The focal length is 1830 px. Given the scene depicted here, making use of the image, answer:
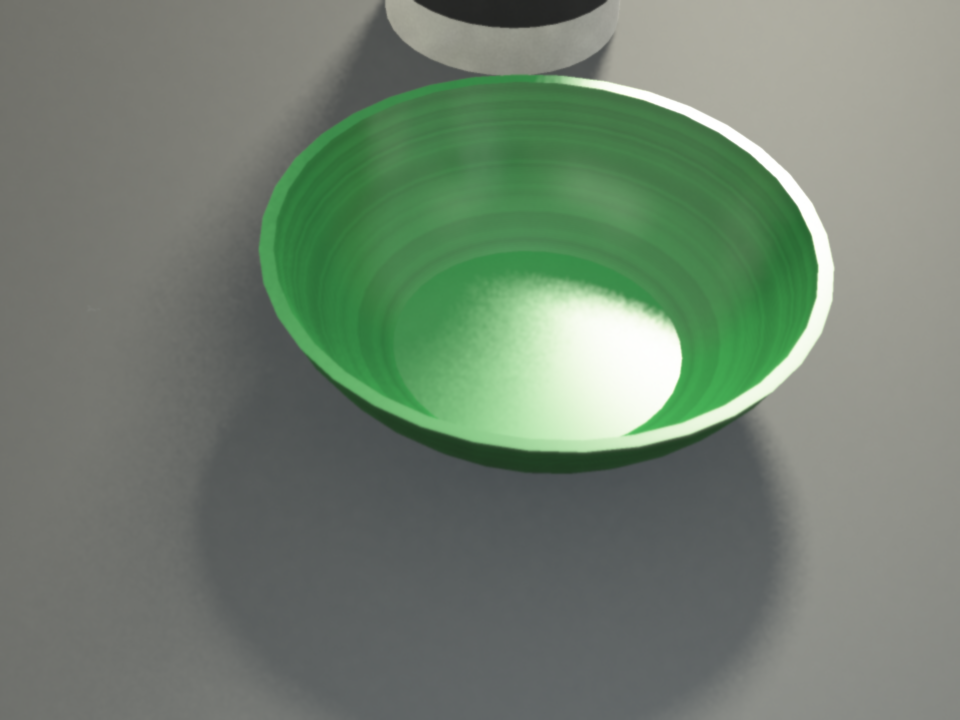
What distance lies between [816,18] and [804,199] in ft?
0.428

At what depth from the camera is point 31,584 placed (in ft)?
1.173

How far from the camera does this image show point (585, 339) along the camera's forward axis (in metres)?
0.409

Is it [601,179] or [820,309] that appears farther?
[601,179]

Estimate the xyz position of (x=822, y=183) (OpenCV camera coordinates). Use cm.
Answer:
(8.6, -4.4, 45.9)

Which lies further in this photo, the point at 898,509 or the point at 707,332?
the point at 707,332

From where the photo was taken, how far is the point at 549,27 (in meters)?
0.478

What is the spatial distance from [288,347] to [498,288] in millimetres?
50

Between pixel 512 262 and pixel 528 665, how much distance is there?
11.2cm

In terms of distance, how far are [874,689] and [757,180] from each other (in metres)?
0.120

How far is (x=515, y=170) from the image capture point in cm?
43.1

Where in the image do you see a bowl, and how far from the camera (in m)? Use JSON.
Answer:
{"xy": [545, 270], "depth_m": 0.425}

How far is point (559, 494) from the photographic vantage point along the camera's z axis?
1.248 feet

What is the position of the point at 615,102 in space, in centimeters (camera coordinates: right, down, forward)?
(3.2, -6.0, 42.6)

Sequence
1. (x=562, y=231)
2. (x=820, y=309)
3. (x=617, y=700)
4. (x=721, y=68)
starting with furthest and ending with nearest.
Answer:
(x=721, y=68)
(x=562, y=231)
(x=820, y=309)
(x=617, y=700)

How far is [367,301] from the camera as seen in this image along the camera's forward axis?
407 mm

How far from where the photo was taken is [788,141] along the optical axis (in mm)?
471

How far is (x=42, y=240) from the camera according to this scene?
43.0cm
